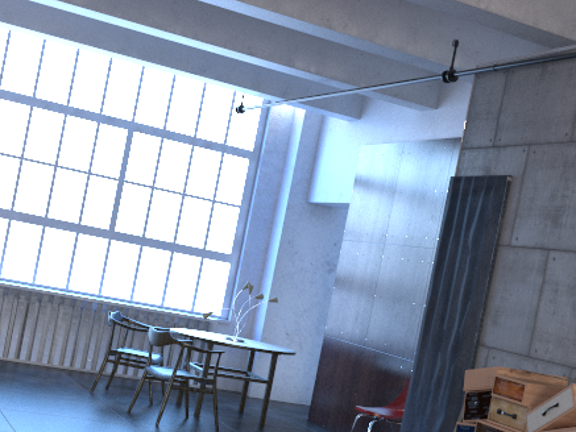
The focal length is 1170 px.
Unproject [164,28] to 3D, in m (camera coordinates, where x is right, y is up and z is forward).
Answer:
(-1.07, 1.65, 10.77)

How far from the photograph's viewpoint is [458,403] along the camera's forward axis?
7.88m

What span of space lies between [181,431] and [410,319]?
2.42 metres

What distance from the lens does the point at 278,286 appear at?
1452 cm

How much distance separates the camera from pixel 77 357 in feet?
45.5

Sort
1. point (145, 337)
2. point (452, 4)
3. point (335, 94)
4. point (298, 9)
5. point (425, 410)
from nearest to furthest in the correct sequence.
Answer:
1. point (452, 4)
2. point (425, 410)
3. point (298, 9)
4. point (335, 94)
5. point (145, 337)

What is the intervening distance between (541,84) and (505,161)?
0.59 meters

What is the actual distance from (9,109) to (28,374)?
3172mm

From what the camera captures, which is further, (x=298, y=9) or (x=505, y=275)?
(x=298, y=9)

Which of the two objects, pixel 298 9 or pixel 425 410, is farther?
pixel 298 9

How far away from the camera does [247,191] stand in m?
14.9

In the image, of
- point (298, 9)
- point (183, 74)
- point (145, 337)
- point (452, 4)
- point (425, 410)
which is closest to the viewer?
point (452, 4)

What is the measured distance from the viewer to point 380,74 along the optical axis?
11.5 meters

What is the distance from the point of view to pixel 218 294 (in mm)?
14794

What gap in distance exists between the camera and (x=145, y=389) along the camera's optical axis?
13249 mm

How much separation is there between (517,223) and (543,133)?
62 cm

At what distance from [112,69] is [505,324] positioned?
796cm

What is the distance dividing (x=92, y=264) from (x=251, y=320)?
6.71 feet

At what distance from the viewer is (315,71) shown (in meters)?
11.3

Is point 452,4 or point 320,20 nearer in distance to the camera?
point 452,4

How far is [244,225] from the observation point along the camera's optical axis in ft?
48.8

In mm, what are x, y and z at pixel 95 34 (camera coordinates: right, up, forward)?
(-1938, 1833, 12539)

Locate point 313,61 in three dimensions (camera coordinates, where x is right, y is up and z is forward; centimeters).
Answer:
(25, 145, 1124)
